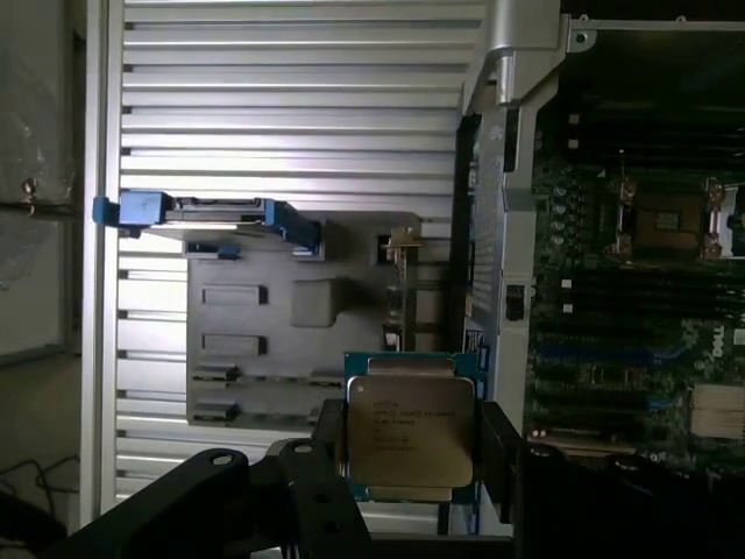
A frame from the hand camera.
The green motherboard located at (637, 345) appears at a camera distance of 39 cm.
